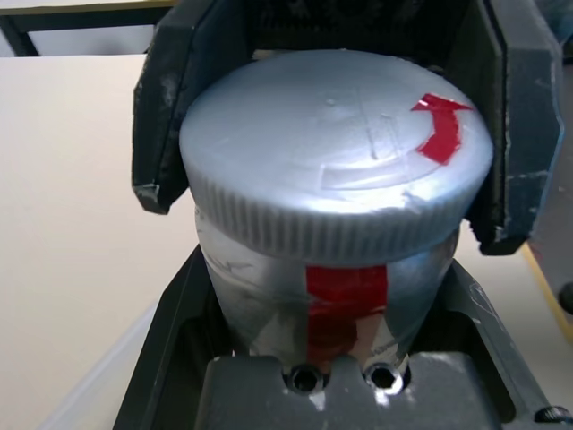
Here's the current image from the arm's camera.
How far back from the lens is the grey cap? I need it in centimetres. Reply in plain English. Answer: Depth: 6.3 cm.
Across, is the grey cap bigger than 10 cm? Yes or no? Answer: No
